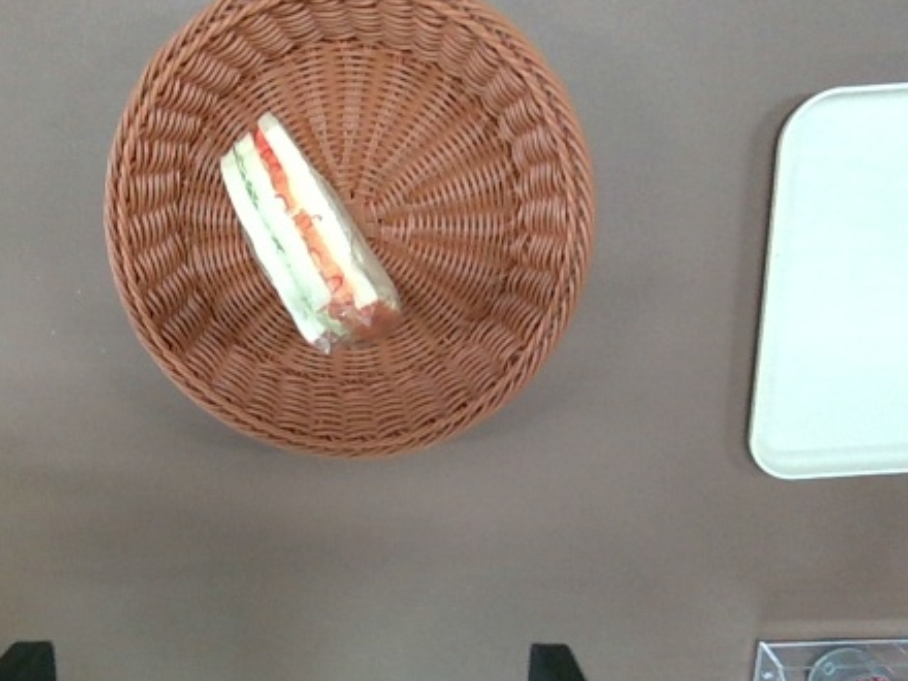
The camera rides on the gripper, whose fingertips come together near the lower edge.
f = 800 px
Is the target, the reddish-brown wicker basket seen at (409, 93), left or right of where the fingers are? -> Pretty sure it's right.
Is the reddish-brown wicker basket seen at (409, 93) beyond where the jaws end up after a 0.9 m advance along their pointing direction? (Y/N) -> N
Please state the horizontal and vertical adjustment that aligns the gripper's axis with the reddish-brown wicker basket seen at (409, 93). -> Move 0.045 m right and 0.182 m up.
